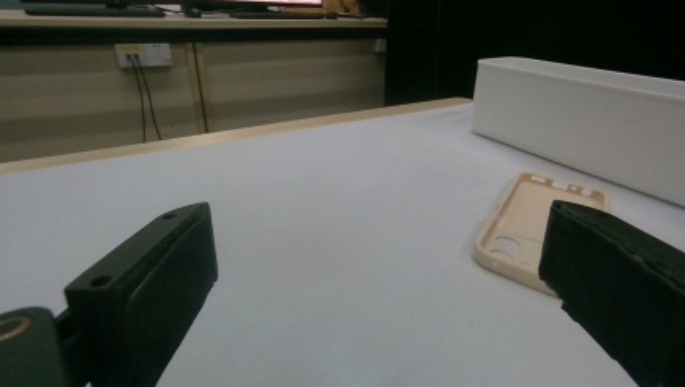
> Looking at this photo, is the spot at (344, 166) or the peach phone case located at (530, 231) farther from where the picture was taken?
the spot at (344, 166)
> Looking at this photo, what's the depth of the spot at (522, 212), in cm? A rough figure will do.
approximately 31 centimeters
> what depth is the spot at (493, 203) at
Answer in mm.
approximately 320 millimeters
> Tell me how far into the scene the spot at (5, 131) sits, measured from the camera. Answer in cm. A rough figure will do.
approximately 111 centimeters
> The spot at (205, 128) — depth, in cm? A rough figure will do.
approximately 148 centimeters
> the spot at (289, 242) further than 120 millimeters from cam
yep
